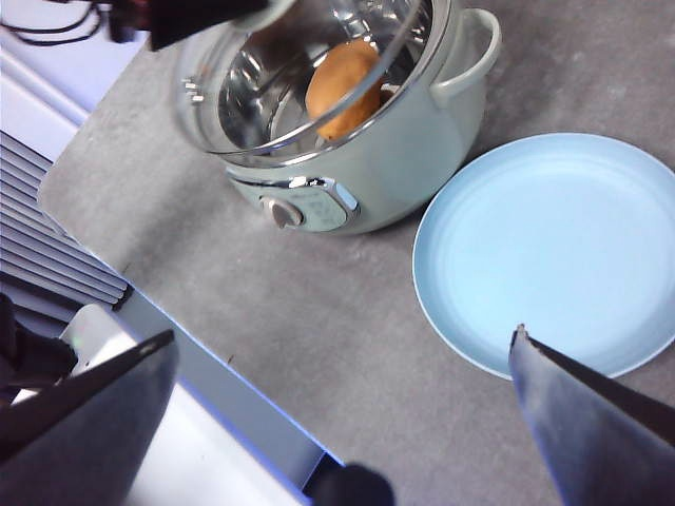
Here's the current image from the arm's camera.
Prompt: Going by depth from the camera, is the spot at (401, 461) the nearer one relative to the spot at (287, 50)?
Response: yes

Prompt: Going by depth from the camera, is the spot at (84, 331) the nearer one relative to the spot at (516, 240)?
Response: no

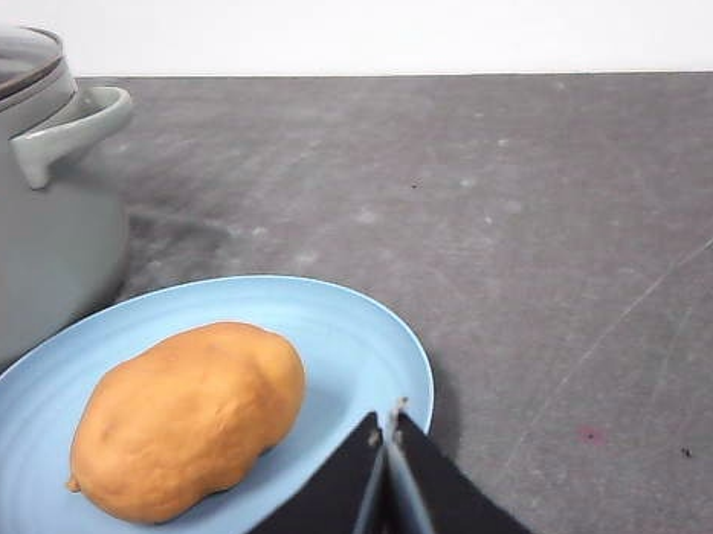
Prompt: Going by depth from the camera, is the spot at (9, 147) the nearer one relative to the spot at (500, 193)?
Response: yes

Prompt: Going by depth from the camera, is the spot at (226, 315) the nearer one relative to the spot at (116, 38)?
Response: yes

